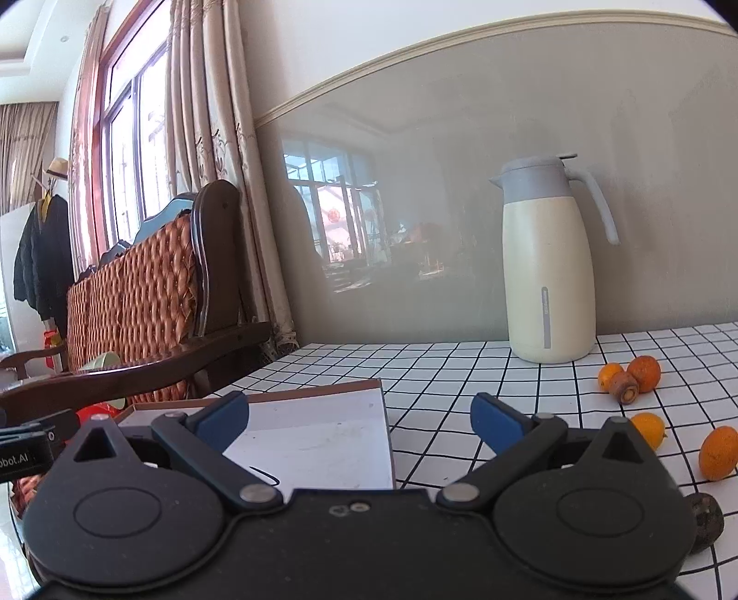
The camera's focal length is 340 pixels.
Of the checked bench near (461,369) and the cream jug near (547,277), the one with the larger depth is the checked bench.
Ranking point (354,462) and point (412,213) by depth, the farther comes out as point (412,213).
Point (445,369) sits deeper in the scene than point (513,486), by 420 millimeters.
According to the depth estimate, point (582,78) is 385 millimeters from the camera.
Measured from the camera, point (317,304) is 764 millimeters away.
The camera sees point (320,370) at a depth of 568 millimeters.
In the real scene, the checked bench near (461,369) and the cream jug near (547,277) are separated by 171 millimeters, point to point.
